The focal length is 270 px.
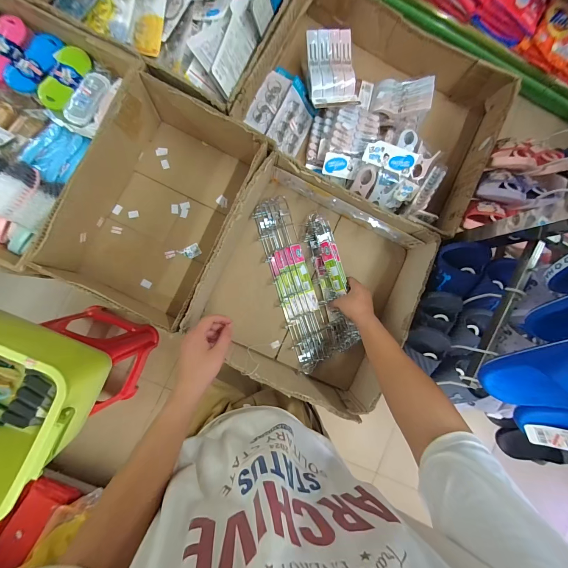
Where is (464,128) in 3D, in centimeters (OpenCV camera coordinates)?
(51.7, -44.6, 78.4)

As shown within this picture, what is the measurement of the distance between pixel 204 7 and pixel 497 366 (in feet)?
3.092

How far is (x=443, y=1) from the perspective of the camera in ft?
4.919

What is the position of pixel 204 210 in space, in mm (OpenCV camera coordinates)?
(-201, -185, 692)

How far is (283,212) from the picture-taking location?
70.3cm

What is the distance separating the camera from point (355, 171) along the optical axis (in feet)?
2.213

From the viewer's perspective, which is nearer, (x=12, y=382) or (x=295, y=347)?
(x=295, y=347)

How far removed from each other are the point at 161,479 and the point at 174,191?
1.960 ft

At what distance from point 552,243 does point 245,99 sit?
2.200 ft

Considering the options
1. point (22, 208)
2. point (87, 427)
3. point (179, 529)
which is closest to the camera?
point (179, 529)

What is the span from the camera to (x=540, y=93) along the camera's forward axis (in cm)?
167.1

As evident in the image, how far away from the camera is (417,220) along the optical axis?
2.053 feet

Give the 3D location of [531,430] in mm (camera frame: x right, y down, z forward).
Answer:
(360, 212, 397)

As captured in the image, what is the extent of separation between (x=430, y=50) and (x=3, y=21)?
0.975 metres

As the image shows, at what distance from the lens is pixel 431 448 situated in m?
0.357

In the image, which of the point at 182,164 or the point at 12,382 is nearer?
the point at 182,164

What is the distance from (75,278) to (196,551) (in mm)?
581

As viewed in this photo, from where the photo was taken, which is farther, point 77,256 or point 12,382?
point 12,382

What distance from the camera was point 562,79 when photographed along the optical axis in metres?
1.620

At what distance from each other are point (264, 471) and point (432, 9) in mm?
2314

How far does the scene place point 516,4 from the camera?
4.739 ft

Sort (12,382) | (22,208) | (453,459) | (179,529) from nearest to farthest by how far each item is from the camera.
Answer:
(179,529), (453,459), (22,208), (12,382)

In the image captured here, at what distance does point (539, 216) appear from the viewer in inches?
26.12
